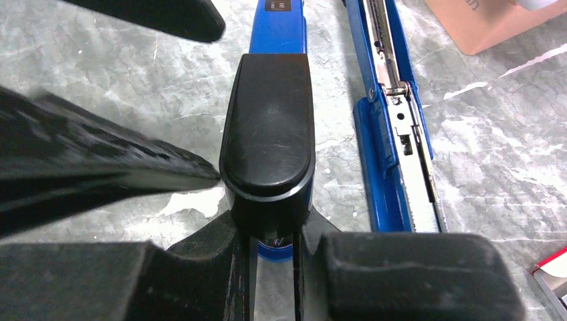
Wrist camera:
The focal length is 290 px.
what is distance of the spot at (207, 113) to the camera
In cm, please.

18.0 centimetres

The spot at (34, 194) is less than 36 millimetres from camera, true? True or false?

false

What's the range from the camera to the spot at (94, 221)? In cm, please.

16.4 centimetres

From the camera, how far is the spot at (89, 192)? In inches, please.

3.3 inches

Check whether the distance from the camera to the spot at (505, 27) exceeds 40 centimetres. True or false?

false

